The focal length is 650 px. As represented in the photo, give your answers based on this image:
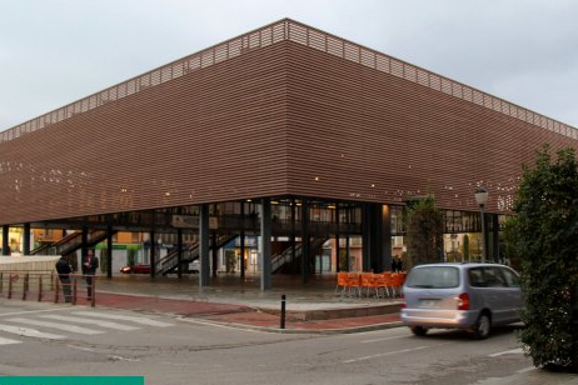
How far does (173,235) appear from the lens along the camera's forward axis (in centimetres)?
7947

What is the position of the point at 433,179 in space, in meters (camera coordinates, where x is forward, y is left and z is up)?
(37.91, -8.41, 0.77)

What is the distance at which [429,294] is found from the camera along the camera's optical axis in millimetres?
14585

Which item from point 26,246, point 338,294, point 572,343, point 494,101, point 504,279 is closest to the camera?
point 572,343

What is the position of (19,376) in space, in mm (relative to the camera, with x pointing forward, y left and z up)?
(9442, 3876, -2652)

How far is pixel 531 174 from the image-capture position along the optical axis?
1009 cm

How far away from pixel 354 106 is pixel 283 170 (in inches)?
248

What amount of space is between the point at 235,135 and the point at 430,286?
746 inches

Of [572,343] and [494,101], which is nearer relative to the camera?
[572,343]

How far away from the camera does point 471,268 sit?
1467cm

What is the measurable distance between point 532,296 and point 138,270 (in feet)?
183

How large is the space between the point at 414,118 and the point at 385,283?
50.9 feet

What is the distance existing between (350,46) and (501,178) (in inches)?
666

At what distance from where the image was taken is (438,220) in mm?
26187

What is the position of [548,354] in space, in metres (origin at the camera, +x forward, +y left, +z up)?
(9.43, -3.75, -2.34)

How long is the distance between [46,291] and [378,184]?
16.9 meters

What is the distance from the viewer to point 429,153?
37.9 m

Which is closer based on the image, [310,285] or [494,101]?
[310,285]

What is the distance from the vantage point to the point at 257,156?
30.6m

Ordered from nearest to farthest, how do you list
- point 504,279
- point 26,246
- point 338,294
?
point 504,279, point 338,294, point 26,246

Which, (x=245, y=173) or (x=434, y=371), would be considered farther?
(x=245, y=173)

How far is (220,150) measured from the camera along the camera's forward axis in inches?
1295

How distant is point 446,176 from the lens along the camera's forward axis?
39031 millimetres
